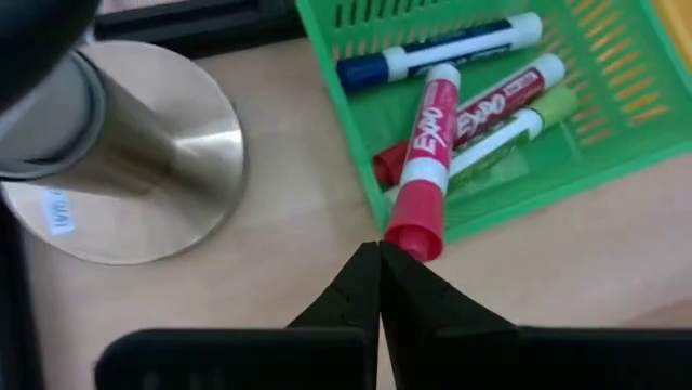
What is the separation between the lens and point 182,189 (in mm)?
151

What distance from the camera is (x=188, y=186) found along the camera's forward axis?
5.99 inches

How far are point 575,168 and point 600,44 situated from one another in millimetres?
68

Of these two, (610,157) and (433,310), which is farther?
(610,157)

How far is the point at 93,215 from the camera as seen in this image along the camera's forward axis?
14.4cm

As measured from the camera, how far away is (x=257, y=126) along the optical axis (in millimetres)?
181

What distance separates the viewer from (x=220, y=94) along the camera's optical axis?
15.6 centimetres

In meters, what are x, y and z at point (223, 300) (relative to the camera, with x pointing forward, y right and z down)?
(0.163, -0.059, 0.048)

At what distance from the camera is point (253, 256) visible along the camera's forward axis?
0.17 meters

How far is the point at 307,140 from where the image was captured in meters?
0.18

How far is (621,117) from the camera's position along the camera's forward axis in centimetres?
17.3

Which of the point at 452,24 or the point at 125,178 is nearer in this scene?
the point at 125,178

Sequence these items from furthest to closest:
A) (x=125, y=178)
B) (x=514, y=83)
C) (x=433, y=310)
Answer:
(x=514, y=83), (x=125, y=178), (x=433, y=310)

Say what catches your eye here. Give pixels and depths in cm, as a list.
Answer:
- red marker [425, 163]: 13.5 cm
- post [129, 152]: 11.8 cm

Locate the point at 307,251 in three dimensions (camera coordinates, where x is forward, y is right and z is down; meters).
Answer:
(0.172, -0.020, 0.026)

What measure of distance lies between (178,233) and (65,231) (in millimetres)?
44

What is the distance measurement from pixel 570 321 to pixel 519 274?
1.40 inches

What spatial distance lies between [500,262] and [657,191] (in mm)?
110
